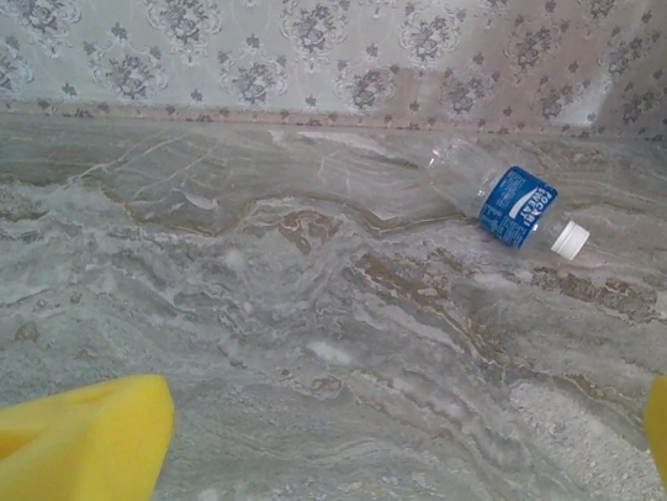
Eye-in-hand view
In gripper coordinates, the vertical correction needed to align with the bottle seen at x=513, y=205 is 9 centimetres down.
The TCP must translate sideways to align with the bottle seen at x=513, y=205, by 9 centimetres right.
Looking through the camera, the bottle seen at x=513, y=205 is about 41 centimetres away.
